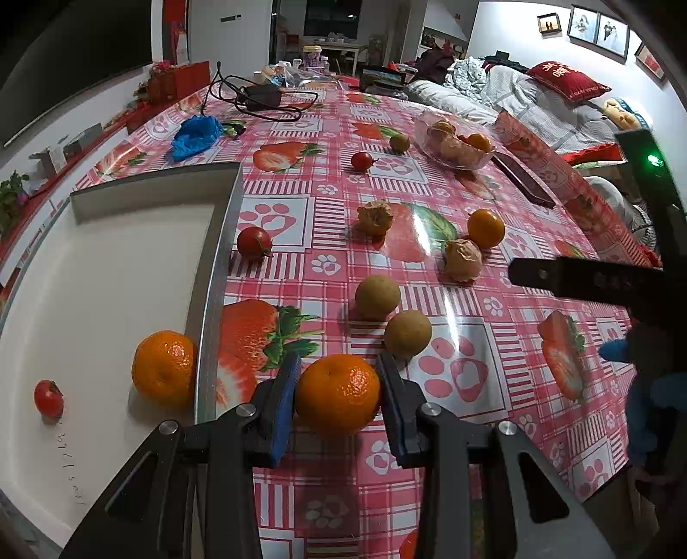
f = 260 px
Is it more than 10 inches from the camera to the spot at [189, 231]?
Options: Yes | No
No
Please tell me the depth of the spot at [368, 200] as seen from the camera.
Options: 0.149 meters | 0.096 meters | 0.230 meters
0.230 meters
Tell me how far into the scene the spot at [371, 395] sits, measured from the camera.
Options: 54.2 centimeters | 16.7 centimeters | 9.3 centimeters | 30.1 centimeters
9.3 centimeters
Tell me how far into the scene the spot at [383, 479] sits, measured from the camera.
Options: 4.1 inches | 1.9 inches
4.1 inches
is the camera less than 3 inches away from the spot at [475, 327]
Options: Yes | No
No
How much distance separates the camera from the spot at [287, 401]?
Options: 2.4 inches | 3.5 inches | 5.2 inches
3.5 inches
